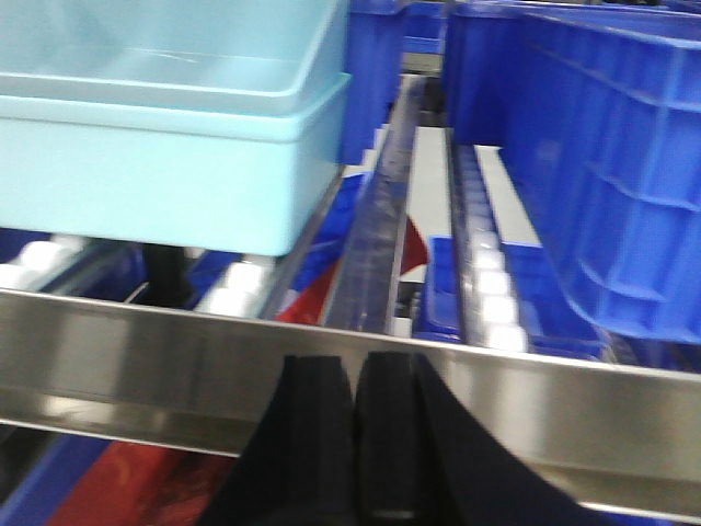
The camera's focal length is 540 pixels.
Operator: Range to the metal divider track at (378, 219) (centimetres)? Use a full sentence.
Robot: The metal divider track at (378, 219) sits 41.7 centimetres from the camera.
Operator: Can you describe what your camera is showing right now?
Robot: I'm looking at a metal-framed rack with rows of white rollers, holding plastic containers. A pale turquoise one is on the left and a blue one is on the right, with more blue plastic and something red visible behind and below the frame. Dark gripper fingers show at the bottom of the view.
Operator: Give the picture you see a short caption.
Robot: Plastic bins on a metal roller rack
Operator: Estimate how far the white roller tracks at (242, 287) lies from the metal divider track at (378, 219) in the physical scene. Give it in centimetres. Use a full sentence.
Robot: As the crow flies, the metal divider track at (378, 219) to the white roller tracks at (242, 287) is 12.1 centimetres.
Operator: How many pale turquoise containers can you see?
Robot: Just one
